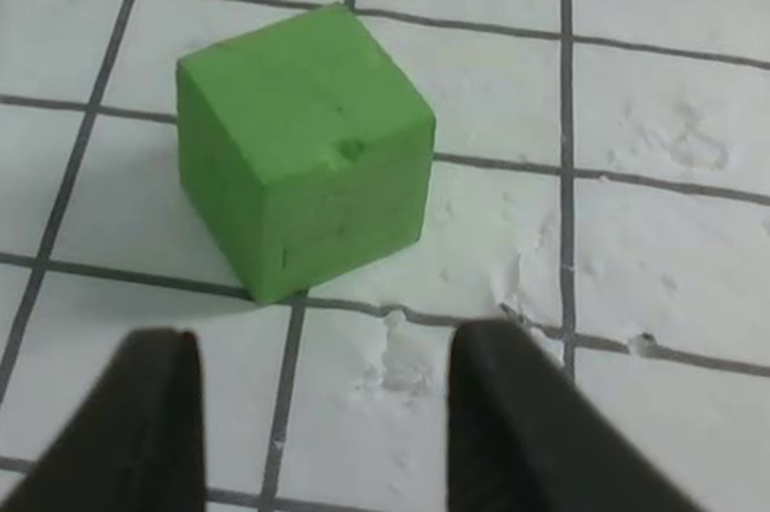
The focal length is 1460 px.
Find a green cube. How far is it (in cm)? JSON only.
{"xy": [300, 107], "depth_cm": 24.8}
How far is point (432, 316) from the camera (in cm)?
26.0
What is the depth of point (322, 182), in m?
0.242
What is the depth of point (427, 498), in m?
0.234
